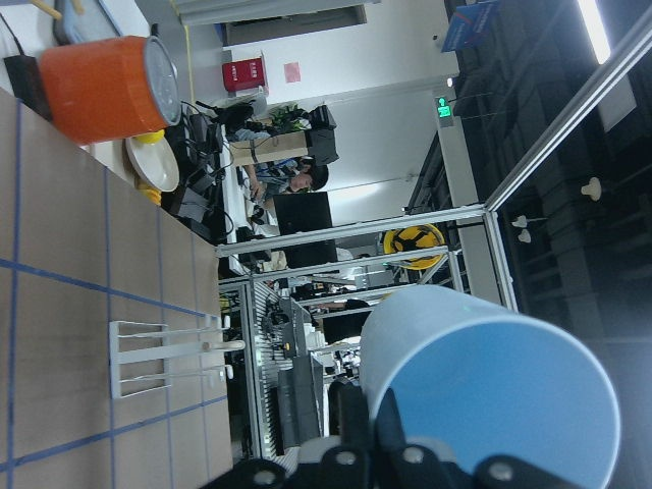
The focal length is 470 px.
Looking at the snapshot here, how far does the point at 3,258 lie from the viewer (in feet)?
2.030

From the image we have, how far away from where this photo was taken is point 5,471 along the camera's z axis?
0.561 m

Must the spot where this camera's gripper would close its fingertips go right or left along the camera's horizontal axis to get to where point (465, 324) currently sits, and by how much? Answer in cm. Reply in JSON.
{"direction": "right", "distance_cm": 3.0}

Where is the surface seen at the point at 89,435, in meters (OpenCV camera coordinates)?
(-0.380, 0.300, 0.748)

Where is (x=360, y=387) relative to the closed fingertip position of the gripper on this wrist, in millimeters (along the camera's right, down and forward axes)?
(-2, -10, -1)

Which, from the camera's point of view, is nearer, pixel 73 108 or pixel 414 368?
pixel 414 368

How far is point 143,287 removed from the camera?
1029mm

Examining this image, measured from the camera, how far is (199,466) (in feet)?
3.916

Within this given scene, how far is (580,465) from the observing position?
0.155 meters

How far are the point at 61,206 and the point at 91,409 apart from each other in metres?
0.335

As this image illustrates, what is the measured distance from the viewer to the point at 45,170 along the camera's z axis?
744mm

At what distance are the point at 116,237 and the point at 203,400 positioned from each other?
0.554m

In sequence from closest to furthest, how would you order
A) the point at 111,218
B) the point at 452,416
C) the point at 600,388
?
the point at 600,388 < the point at 452,416 < the point at 111,218

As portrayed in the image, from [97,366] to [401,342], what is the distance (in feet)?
2.623

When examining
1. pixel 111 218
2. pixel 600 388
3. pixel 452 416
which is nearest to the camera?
pixel 600 388

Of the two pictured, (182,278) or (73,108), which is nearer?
(73,108)

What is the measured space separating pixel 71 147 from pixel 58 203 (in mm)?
127

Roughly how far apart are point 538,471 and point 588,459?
0.208ft

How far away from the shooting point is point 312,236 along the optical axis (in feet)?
5.211

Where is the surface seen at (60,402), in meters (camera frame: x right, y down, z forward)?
(-0.393, 0.230, 0.691)

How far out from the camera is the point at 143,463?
914 millimetres

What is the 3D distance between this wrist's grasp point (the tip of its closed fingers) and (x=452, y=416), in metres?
0.065

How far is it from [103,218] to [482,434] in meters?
0.877

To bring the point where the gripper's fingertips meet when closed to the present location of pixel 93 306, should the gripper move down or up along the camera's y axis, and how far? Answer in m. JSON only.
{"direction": "down", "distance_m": 0.047}

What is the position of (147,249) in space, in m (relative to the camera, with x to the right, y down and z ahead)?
(-0.415, 0.006, 1.080)

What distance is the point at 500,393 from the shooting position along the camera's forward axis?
19.5 centimetres
